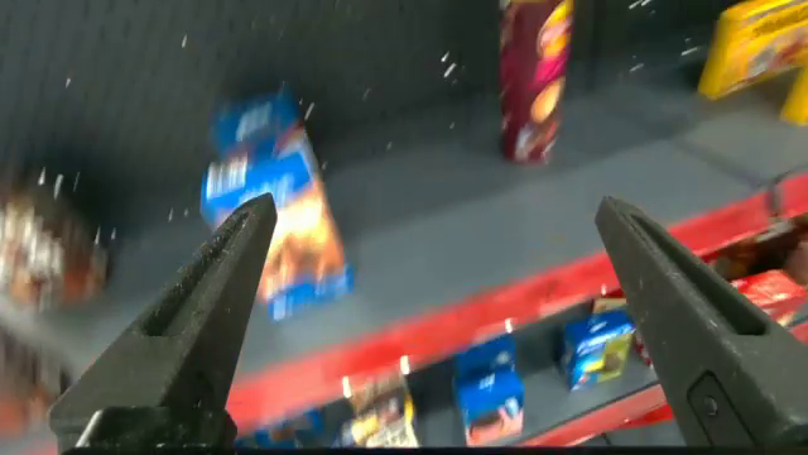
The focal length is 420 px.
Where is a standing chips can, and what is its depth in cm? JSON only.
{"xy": [537, 76], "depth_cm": 41.9}
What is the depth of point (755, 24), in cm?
49.5
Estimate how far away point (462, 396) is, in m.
0.583
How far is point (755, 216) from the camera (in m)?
0.413
